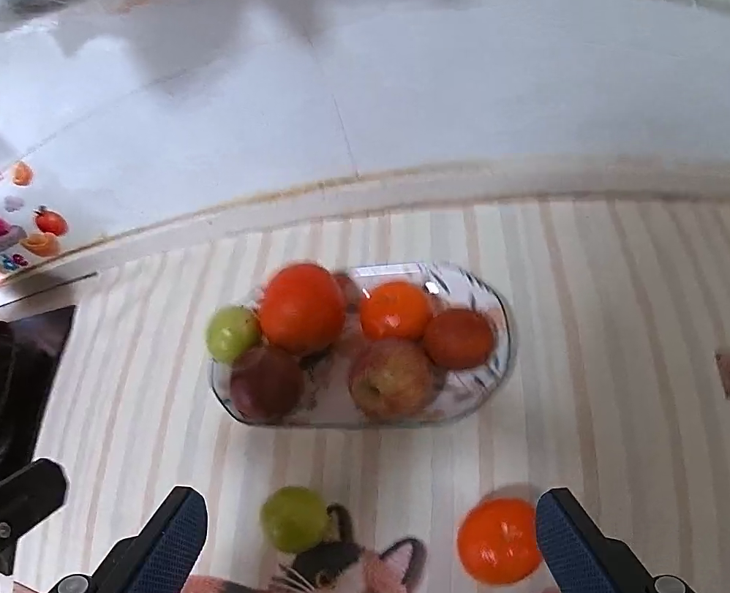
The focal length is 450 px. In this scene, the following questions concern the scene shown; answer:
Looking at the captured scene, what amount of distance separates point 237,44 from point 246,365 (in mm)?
294

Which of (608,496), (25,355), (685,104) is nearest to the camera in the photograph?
(608,496)

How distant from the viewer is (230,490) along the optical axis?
1.204 ft

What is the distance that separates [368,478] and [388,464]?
0.066 feet

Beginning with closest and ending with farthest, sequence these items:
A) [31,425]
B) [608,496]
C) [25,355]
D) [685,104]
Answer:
[608,496] → [685,104] → [31,425] → [25,355]

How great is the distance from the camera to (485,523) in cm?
26.4

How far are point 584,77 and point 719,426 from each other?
0.342 metres

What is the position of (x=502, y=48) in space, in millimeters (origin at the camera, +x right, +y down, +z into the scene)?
(121, -231, 354)

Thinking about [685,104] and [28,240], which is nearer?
[685,104]

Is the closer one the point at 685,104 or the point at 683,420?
the point at 683,420

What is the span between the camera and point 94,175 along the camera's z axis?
48.4cm

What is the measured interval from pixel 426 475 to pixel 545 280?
0.724 feet

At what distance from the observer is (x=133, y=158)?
0.467 m

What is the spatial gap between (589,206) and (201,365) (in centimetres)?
46.3

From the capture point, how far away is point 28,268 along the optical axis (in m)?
0.627

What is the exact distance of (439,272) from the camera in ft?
1.382

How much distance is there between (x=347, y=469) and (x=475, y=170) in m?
0.333

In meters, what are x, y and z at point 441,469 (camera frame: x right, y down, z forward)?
(0.061, 0.136, 0.337)

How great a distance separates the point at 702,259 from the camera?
0.389 metres

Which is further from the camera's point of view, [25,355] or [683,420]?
[25,355]

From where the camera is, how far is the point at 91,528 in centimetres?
37.1

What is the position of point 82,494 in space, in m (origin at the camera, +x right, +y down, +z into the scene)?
(-0.321, 0.209, 0.398)

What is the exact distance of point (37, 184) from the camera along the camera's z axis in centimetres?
48.2
